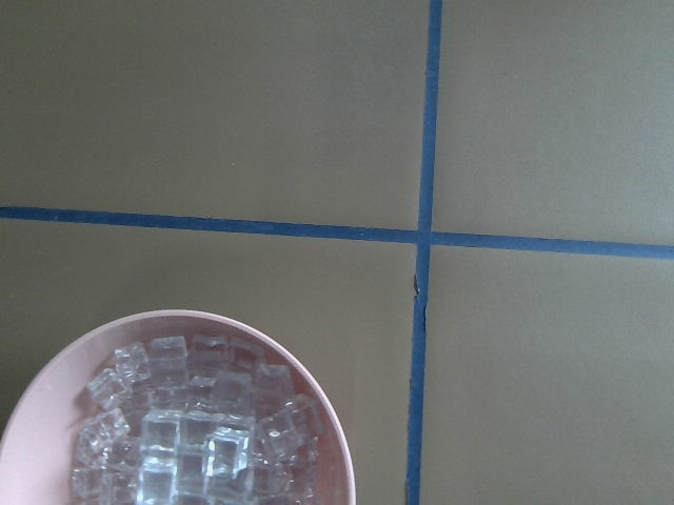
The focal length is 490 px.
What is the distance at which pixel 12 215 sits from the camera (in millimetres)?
393

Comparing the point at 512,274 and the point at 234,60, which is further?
the point at 234,60

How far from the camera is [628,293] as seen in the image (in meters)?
0.370

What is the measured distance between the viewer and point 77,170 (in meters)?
0.396

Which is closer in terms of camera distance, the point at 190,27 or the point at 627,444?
the point at 627,444

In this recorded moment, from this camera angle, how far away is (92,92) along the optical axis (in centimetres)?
40.4

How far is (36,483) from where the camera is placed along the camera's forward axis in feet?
0.969

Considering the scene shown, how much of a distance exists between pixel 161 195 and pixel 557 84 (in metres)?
0.330

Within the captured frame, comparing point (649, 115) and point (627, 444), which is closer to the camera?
point (627, 444)

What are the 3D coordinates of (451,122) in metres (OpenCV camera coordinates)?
(0.090, -0.103, 0.390)

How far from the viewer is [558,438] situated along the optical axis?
0.359 meters

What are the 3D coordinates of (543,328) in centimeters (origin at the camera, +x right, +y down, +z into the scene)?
(15.6, 5.9, 36.9)

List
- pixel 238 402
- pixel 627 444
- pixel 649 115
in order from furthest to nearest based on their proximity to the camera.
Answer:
pixel 649 115 > pixel 627 444 > pixel 238 402

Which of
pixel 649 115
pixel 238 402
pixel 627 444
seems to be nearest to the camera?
pixel 238 402

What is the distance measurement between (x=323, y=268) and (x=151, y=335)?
133mm

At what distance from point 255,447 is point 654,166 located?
36.4cm

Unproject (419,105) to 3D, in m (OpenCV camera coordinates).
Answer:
(0.066, -0.117, 0.393)

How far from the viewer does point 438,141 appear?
0.389 metres

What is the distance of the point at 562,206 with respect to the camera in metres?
0.379

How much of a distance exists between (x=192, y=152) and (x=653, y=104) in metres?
0.371

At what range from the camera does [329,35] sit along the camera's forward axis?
0.403 meters

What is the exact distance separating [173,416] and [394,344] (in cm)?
16.3

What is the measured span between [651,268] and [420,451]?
0.735 ft
